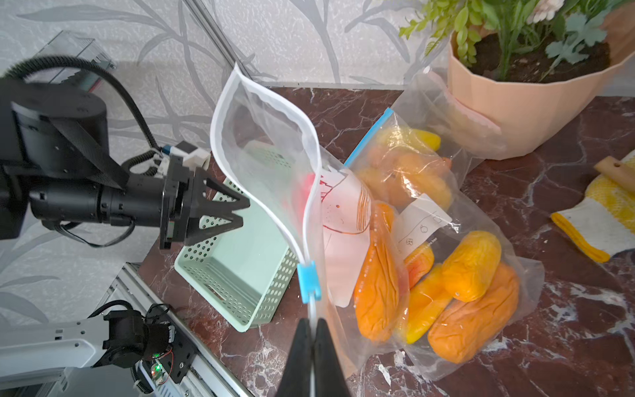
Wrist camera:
In this image, the depth of the blue slider at (309, 282) is roughly 94 mm.
Judging by eye, the surface at (133, 359) is 434 mm from the camera.
The surface at (361, 132) lies at roughly 560 mm from the camera.
Compared with the surface at (124, 19), the surface at (153, 245) is farther from the lens by 126 mm.
The surface at (126, 14) sits deeper in the scene than the surface at (417, 213), by 237 mm.
